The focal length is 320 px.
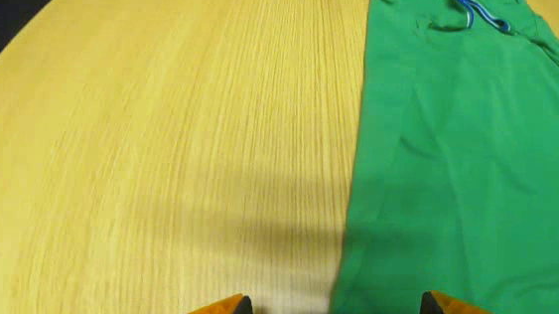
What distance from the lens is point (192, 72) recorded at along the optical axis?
0.242m

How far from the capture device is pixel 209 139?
0.209 meters

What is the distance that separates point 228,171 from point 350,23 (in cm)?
19.4

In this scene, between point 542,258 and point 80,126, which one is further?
point 80,126

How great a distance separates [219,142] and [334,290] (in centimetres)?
12.5

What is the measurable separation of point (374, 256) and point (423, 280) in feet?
0.106

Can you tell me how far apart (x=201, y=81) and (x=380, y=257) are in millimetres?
189

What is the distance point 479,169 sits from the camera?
0.590 feet

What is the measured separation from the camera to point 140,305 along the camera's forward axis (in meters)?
0.156

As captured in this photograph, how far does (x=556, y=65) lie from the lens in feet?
0.728

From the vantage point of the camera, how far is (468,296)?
0.140m

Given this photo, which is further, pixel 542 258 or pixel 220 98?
pixel 220 98

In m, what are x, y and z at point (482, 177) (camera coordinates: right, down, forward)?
(0.131, 0.017, 0.177)

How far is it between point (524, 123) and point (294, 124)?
18.2 centimetres

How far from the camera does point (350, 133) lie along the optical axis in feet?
0.677

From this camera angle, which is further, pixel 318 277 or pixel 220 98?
pixel 220 98

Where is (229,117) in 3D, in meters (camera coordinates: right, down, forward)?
(-0.035, -0.030, 0.218)

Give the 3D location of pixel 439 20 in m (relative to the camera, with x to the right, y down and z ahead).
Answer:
(0.154, -0.155, 0.259)

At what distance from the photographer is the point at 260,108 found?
22.1 cm

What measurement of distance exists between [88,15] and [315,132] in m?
0.345

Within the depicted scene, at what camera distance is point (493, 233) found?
0.515ft
